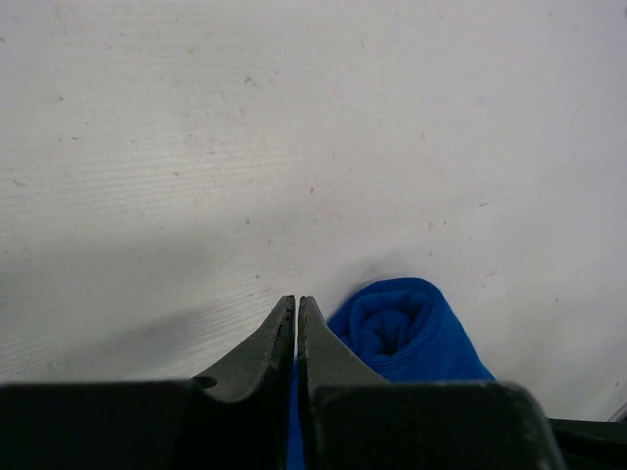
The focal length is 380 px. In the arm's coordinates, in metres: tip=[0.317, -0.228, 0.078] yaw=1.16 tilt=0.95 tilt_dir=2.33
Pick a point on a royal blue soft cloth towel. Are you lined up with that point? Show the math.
Royal blue soft cloth towel: at (399, 323)
Where the gripper would land if it went straight down: (243, 283)
Error right in the image ~ 0.093 m
Error up in the image ~ -0.027 m
Image right, in the arm's axes = (cos(yaw), sin(yaw)) = (cos(1.16), sin(1.16)) = (0.399, 0.917)
Image up, in the arm's axes = (-sin(yaw), cos(yaw)) = (-0.917, 0.399)
Move = error right * image right + error up * image up = 0.093 * (0.399, 0.917) + (-0.027) * (-0.917, 0.399) = (0.062, 0.075) m
New position = tip + move = (0.317, -0.228) + (0.062, 0.075) = (0.379, -0.153) m
Length of the move = sqrt(0.062**2 + 0.075**2) = 0.097 m
Lined up (within 0.02 m)? 0.097 >= 0.02, so no
